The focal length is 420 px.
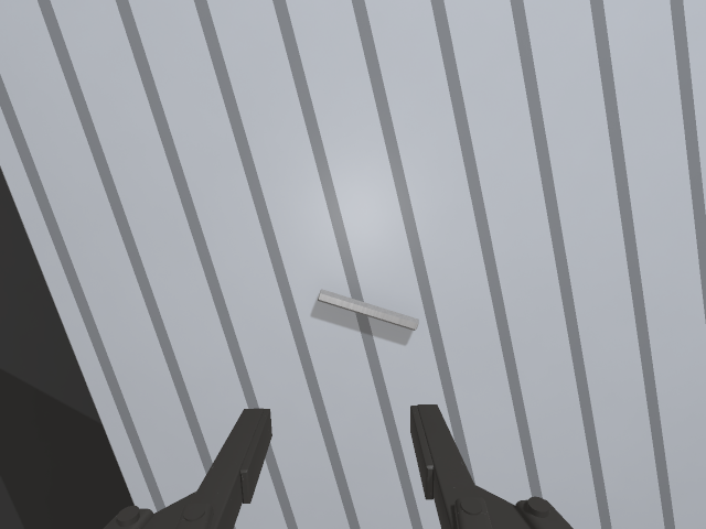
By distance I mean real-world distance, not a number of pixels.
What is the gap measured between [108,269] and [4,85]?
0.107 m

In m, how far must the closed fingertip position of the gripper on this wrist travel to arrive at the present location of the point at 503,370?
0.136

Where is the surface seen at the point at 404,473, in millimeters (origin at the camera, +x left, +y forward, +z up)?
(-32, 256, -128)

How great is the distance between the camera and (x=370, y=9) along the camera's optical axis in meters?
0.210

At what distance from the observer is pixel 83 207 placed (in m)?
0.229

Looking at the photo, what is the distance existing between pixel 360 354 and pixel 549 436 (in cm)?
12.6

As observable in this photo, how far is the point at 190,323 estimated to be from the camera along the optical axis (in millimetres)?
240

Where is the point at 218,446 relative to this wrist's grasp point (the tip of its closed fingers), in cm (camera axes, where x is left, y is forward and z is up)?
(7.7, 11.1, -5.8)

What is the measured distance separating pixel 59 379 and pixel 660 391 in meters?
0.761

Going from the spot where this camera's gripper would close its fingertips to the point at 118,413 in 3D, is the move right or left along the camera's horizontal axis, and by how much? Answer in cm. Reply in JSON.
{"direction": "left", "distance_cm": 13.7}

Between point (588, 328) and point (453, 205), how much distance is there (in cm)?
10.6

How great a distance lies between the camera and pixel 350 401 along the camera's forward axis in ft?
0.814

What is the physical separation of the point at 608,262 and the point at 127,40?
0.924ft

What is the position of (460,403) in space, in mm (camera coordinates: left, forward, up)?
(-64, 248, -83)

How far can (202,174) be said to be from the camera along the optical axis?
0.739 feet

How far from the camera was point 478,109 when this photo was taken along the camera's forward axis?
0.715 ft

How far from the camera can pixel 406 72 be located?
0.705 ft

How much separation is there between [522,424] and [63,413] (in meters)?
0.684

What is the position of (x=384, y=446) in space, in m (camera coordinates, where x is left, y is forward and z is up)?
(-0.019, 0.253, -0.111)

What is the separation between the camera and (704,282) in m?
0.233

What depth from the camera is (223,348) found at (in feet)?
0.797
